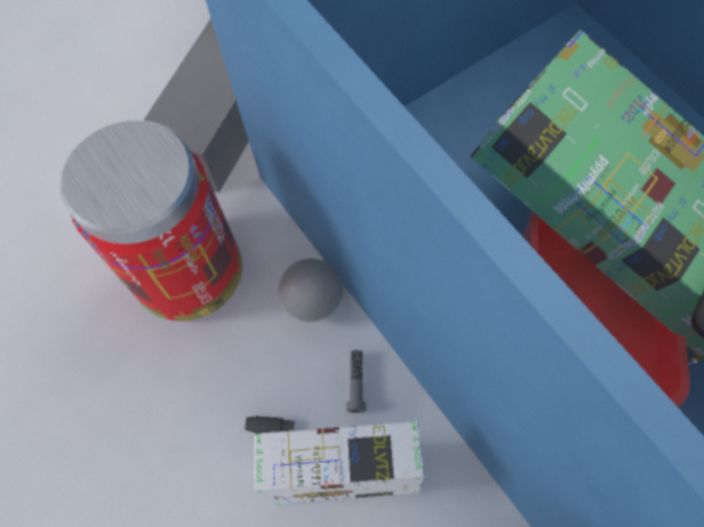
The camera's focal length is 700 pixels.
Quick one: depth of the box at column 338, row 463?
About 13.6 inches.

Report the depth value at the ball at column 310, row 289.
About 16.6 inches.

How far into the scene is the plug at column 268, row 424, counting from the camera?
About 16.5 inches.

I want to know how far the spot at pixel column 124, row 72 is from the camera.
About 21.4 inches.

Is the spot at pixel column 491, row 507 out past 10 inches from the camera?
Yes.

When you look at this photo, can you tell me which of the two, the spot at pixel column 200, row 25 or the spot at pixel column 491, row 407, is positioned farther away from the camera that took it?
The spot at pixel column 200, row 25.

When you look at this picture and think about how far things are from the camera, which would you say is nearer, the spot at pixel column 687, row 93 or the spot at pixel column 100, row 213?
The spot at pixel column 100, row 213.

